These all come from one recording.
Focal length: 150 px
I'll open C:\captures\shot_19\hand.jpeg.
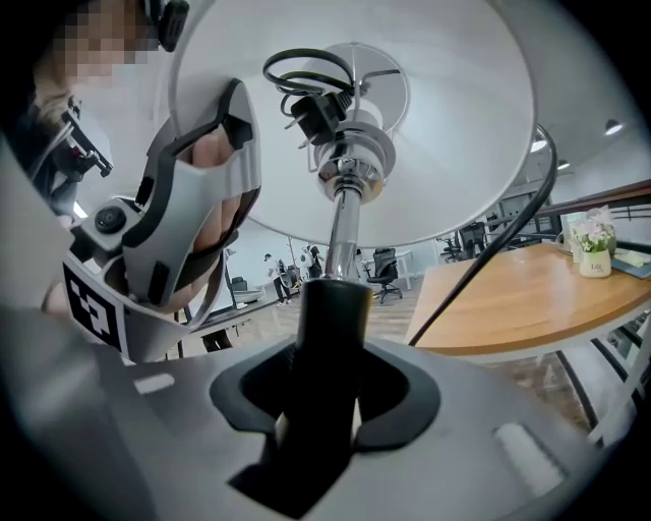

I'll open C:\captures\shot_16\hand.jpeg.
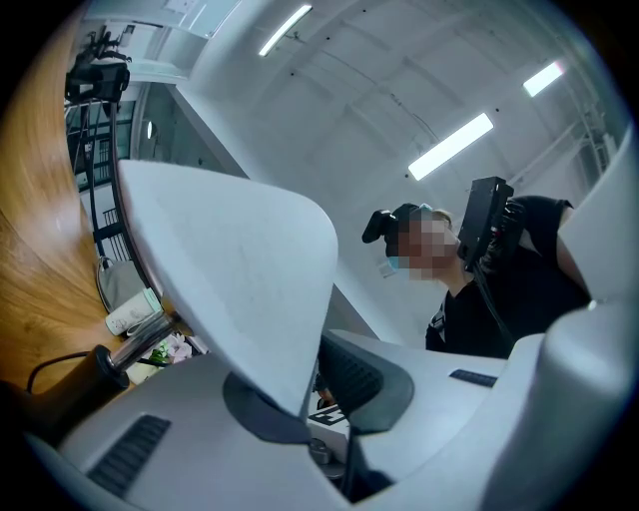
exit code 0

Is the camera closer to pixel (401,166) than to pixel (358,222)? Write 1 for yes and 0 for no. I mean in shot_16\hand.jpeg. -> 1
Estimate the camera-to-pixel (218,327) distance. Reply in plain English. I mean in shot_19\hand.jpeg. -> Pixel (218,327) has a depth from the camera of 0.90 m.
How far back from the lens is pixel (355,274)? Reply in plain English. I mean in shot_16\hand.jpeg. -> Along the camera's viewing axis, pixel (355,274) is 2.24 m out.
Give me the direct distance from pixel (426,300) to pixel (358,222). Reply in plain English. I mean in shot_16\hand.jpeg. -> Straight-line distance, pixel (426,300) to pixel (358,222): 1.84 m.
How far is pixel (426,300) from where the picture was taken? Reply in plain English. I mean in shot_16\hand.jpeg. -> Relative to the camera, pixel (426,300) sits at a depth of 2.26 m.
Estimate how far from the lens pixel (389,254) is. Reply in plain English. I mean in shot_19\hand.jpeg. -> Pixel (389,254) lies at roughly 2.95 m from the camera.
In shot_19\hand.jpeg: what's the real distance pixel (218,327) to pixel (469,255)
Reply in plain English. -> Pixel (469,255) lies at a distance from pixel (218,327) of about 3.53 m.
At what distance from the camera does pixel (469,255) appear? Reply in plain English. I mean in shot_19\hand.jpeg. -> The range from the camera to pixel (469,255) is 2.13 m.
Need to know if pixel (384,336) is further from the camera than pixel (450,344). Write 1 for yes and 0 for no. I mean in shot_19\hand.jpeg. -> 1
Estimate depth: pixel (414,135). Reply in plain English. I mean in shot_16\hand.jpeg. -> Measured from the camera, pixel (414,135) is 1.54 m away.
